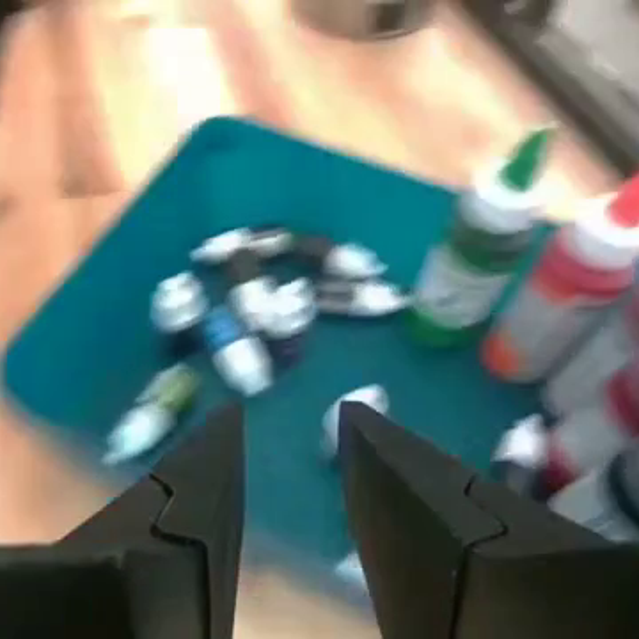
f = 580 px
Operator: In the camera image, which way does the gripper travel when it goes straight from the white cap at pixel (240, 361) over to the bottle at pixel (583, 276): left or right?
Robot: right
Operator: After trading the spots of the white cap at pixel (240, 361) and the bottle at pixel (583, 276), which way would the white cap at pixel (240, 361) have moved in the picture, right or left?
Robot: right
